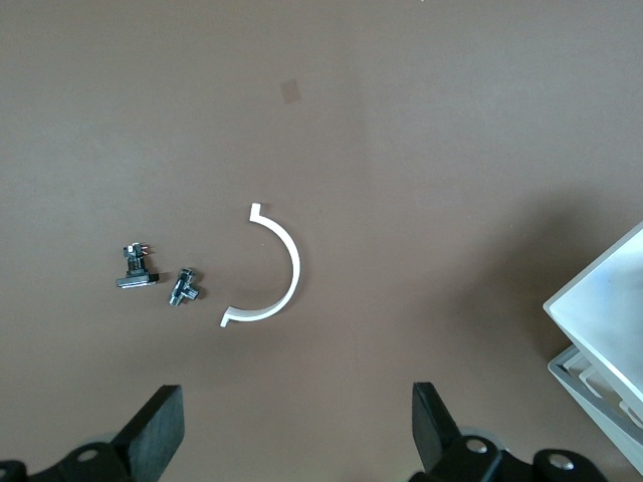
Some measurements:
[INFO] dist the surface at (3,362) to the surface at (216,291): 37.7 cm
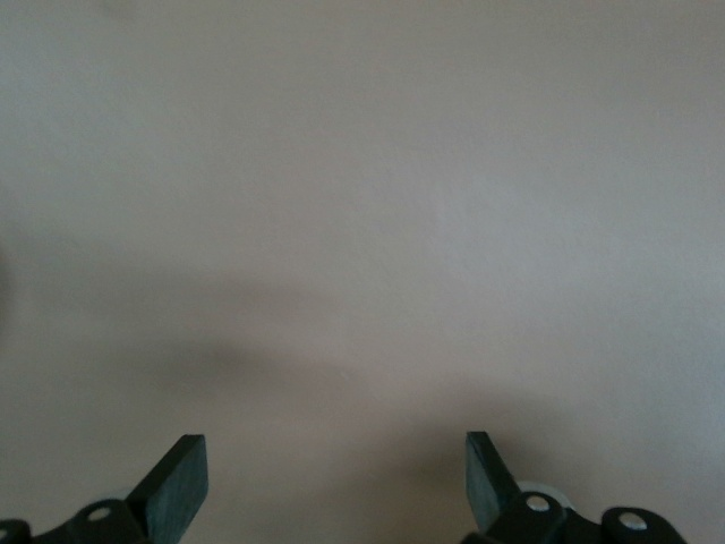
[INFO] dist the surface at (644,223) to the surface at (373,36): 25.7 cm
